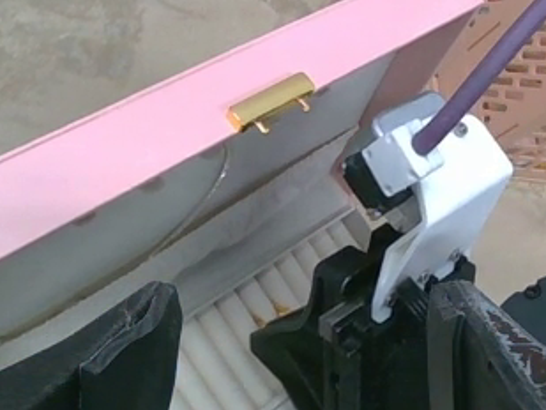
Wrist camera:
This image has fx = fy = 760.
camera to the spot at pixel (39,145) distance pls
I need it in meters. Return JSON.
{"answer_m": 0.221}
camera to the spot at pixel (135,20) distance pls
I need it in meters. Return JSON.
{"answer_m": 0.523}
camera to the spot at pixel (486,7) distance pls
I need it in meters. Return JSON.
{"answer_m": 0.543}
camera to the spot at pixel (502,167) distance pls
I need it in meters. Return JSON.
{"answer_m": 0.278}
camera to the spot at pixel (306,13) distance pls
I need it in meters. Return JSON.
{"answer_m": 0.579}
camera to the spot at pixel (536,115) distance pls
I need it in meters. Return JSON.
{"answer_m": 0.485}
